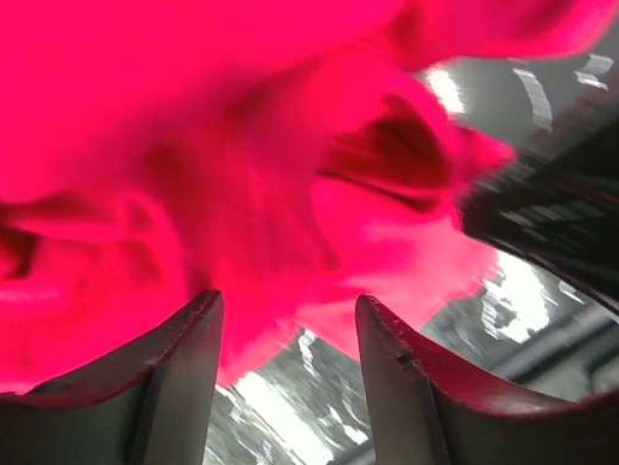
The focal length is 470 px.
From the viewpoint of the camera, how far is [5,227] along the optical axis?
0.123 meters

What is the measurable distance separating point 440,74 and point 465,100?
0.017 metres

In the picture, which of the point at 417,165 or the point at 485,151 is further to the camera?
the point at 485,151

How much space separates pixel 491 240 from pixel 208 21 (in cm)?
8.4

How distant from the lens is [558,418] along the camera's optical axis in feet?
0.134

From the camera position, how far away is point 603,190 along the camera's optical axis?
3.62 inches

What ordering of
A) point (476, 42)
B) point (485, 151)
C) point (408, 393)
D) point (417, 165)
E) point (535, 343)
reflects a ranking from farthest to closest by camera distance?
point (535, 343)
point (485, 151)
point (417, 165)
point (476, 42)
point (408, 393)

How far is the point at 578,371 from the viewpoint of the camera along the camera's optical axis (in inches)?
11.33

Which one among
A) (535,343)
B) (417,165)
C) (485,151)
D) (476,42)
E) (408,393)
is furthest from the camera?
(535,343)

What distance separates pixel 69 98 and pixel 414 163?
9.7 centimetres

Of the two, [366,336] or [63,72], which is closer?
[63,72]

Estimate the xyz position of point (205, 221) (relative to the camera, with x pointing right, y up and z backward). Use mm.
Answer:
(-30, 3, -134)

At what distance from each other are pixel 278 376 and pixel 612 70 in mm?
202

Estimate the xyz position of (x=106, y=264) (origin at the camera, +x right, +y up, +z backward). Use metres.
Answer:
(-0.062, -0.010, -0.141)

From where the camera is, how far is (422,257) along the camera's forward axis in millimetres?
155

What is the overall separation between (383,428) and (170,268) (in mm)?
76

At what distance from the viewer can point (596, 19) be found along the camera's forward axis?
17.3 cm

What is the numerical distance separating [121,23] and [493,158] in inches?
5.55

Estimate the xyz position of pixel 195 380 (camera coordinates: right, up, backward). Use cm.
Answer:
(-2.7, -3.5, -11.1)

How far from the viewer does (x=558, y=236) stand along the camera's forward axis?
105 mm

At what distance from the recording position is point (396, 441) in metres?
0.094

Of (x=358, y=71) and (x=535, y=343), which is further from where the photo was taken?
(x=535, y=343)

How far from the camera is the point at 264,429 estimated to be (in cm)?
23.5
